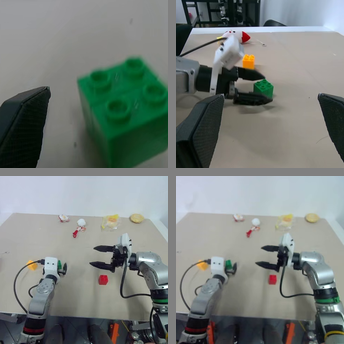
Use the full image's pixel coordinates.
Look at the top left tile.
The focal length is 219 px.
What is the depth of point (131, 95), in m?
0.096
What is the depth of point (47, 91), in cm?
10.3
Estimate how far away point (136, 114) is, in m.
0.089
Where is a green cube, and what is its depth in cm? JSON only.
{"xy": [128, 114], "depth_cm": 8.5}
